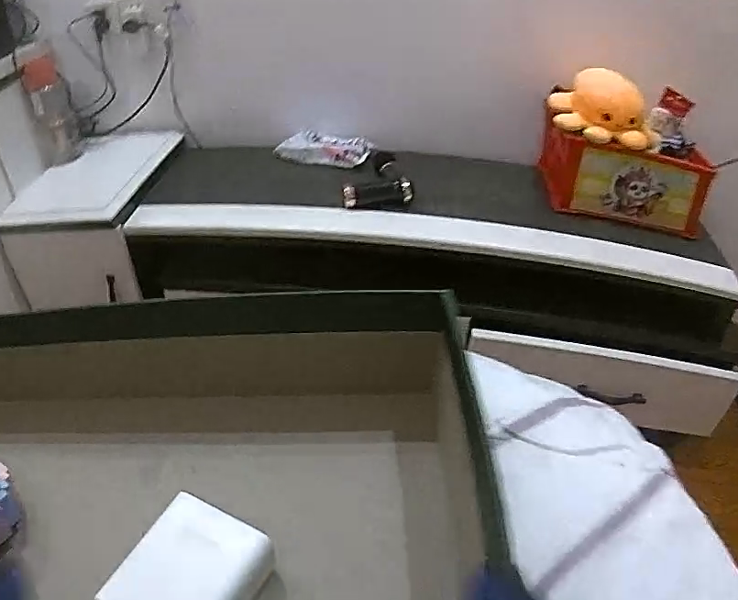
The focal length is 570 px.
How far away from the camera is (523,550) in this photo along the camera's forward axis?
7.46 inches

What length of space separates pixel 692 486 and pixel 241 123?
125.6 cm

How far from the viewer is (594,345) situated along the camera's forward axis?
39.14 inches

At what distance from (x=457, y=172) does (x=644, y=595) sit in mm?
1045

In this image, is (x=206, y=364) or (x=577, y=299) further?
(x=577, y=299)

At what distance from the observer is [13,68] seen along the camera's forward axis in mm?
986

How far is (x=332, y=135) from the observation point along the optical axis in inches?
48.48

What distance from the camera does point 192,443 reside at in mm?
223

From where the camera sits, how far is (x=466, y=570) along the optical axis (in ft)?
0.558

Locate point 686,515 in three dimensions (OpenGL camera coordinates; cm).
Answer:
(14.1, -8.1, -20.3)

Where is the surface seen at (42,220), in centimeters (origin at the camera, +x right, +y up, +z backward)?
(-61.2, 17.8, -95.7)

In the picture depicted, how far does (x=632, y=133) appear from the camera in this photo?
93.4 cm

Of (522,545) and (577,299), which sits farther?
(577,299)

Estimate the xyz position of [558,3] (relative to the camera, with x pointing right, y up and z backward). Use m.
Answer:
(0.410, 0.611, -0.997)

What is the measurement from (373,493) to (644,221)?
1020 mm

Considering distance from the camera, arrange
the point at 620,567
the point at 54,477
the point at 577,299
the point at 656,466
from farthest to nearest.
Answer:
1. the point at 577,299
2. the point at 656,466
3. the point at 54,477
4. the point at 620,567

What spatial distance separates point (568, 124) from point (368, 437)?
0.905 m

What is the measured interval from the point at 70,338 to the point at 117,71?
45.83 inches

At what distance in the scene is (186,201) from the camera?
1035 millimetres

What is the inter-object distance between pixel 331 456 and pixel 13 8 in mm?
1331

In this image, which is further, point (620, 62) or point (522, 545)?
point (620, 62)

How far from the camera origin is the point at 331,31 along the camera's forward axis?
1.085 meters

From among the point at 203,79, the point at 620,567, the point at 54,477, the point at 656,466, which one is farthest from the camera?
the point at 203,79
